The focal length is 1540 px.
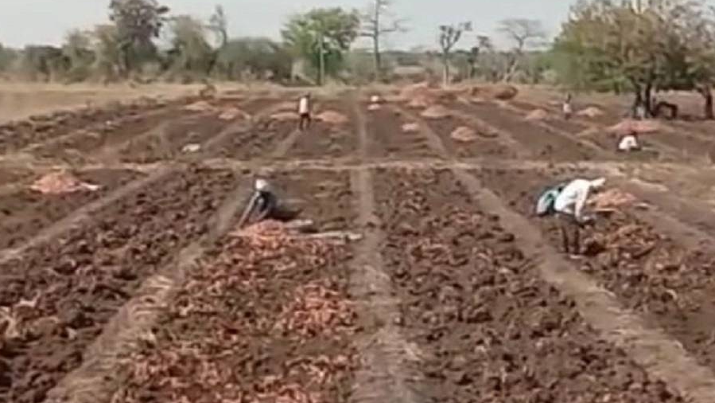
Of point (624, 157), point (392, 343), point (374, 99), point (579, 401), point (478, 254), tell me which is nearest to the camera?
point (579, 401)

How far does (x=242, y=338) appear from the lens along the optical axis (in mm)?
12739

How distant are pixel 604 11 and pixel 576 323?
45810mm

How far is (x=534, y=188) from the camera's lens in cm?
2690

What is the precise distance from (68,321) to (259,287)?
8.49 feet

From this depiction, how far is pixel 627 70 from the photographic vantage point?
5437 centimetres

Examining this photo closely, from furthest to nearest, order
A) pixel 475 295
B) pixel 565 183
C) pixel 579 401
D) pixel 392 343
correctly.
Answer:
pixel 565 183 → pixel 475 295 → pixel 392 343 → pixel 579 401

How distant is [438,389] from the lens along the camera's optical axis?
10945 mm

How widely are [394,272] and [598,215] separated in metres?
6.63

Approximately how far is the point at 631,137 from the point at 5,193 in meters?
18.8

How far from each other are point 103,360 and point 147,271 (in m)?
4.71

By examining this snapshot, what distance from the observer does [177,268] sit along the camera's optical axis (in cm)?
1676

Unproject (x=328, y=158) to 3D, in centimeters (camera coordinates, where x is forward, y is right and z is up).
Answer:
(3385, -64, 93)

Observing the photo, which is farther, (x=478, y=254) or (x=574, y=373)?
(x=478, y=254)

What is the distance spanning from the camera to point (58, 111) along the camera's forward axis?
5640cm

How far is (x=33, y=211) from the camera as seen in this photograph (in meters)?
22.8

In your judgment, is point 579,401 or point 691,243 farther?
point 691,243

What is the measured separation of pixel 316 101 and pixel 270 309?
182 ft

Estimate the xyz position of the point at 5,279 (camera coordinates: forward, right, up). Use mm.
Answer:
(15780, -3577, -795)

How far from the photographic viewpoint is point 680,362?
39.3ft

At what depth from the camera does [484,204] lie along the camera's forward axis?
79.1 ft

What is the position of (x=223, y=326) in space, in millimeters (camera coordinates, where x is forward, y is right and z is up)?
(13234, -1140, -1069)
